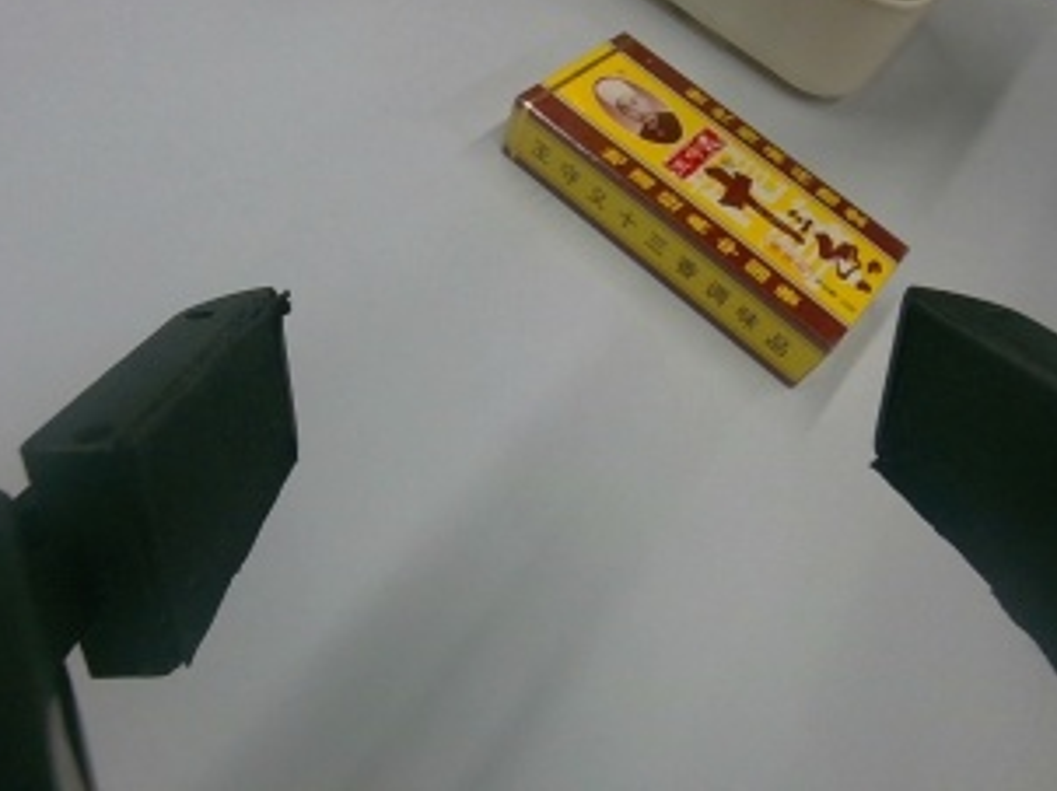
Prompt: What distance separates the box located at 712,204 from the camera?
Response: Close to 9 inches.

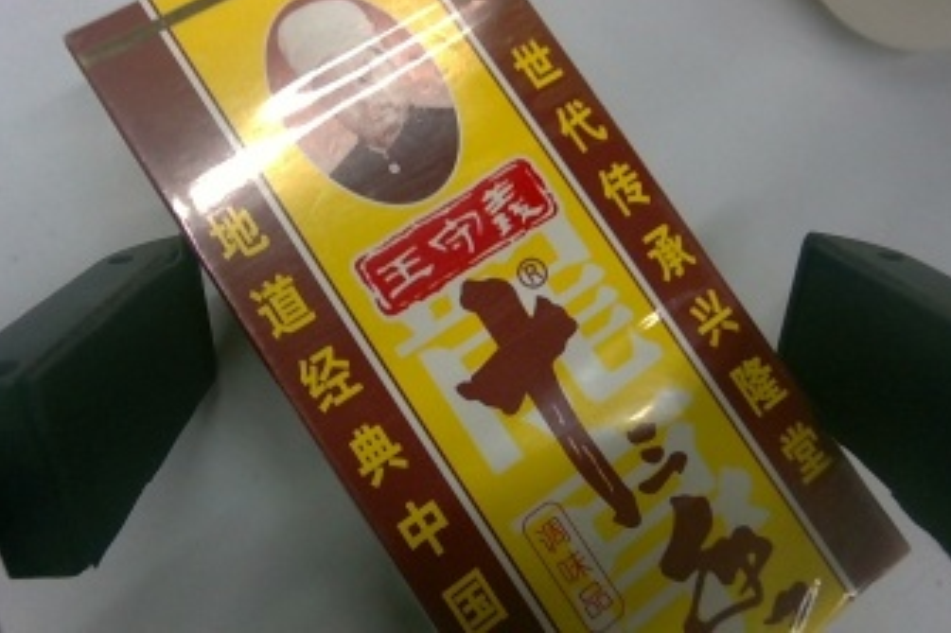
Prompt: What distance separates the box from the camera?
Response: Close to 3 inches.

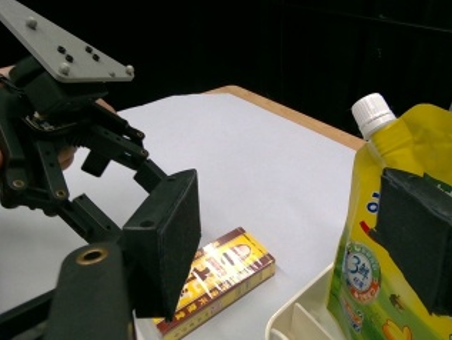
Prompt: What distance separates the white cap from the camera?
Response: Close to 7 inches.

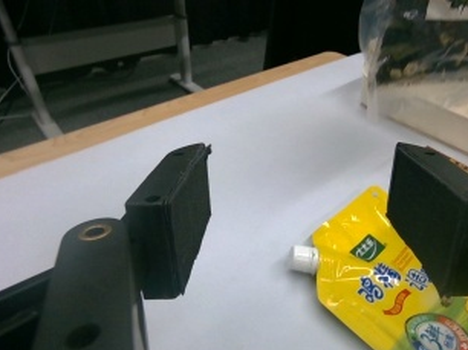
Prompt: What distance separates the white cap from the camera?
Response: Close to 10 inches.

